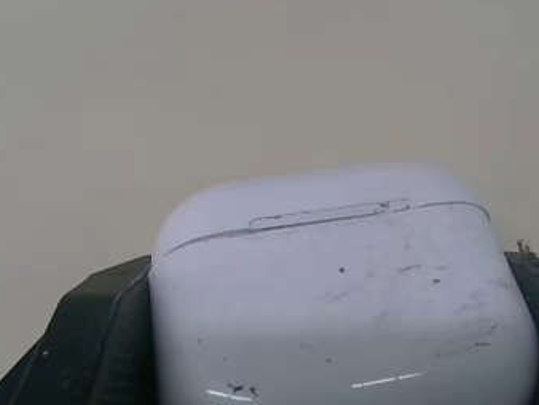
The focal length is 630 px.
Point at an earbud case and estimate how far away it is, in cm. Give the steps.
Position in the image: (343, 324)
Edge pixels: (157, 343), (527, 306)
Size in the image = sqrt((527 - 157)^2 + (343 - 306)^2) = 372 px
Real size: about 4.8 cm
Depth = focal length * real size / size in the image = 630 * 4.8 / 372 = 8.1 cm
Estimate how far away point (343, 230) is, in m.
0.086
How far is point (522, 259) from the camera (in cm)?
9.2
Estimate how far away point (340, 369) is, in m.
0.076
